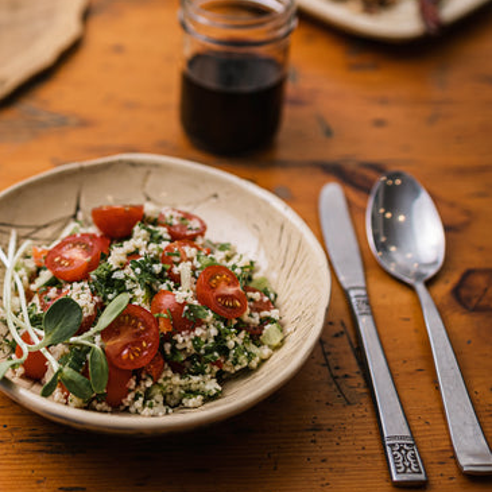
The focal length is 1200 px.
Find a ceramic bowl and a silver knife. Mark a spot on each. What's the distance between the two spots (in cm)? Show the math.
Ceramic bowl: at (132, 186), depth ≈ 63.8 cm
Silver knife: at (368, 339), depth ≈ 58.4 cm
Offset in the image plane ≈ 13.5 cm
Depth offset = 63.8 - 58.4 = 5.4 cm
Distance = sqrt(offset in the image plane^2 + depth offset^2) = sqrt(13.5^2 + 5.4^2) = 14.5 cm
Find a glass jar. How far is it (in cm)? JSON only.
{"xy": [235, 58], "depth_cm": 70.5}
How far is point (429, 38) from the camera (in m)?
0.823
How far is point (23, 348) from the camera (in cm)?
53.5
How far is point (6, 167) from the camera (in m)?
0.705
